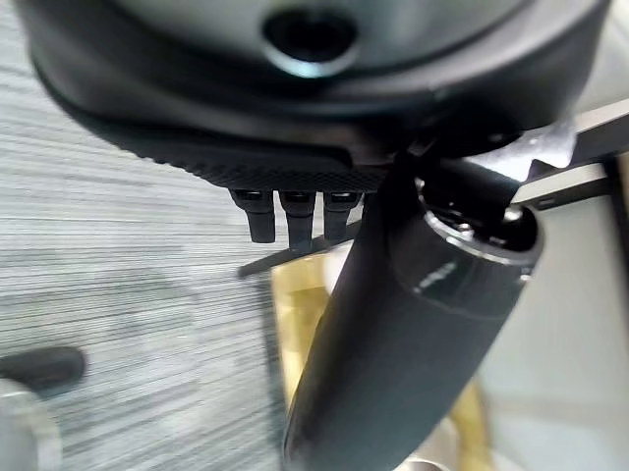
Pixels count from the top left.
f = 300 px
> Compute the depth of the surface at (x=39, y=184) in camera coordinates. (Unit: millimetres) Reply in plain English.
The estimated depth of the surface at (x=39, y=184) from the camera is 446 millimetres.
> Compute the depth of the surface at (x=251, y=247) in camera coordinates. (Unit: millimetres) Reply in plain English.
The estimated depth of the surface at (x=251, y=247) from the camera is 654 millimetres.
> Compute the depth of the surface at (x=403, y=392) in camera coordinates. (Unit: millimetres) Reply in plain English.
The estimated depth of the surface at (x=403, y=392) from the camera is 63 millimetres.
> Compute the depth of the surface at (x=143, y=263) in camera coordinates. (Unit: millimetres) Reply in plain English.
The estimated depth of the surface at (x=143, y=263) from the camera is 517 millimetres.
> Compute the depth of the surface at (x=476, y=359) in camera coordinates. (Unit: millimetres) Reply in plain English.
The estimated depth of the surface at (x=476, y=359) from the camera is 60 millimetres.
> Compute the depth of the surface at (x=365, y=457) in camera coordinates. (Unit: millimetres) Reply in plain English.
The estimated depth of the surface at (x=365, y=457) from the camera is 73 millimetres.
